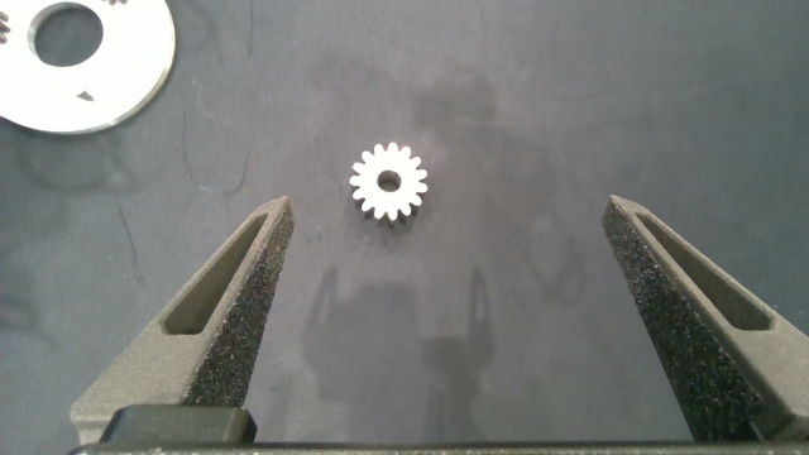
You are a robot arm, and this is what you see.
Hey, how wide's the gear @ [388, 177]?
about 46 millimetres

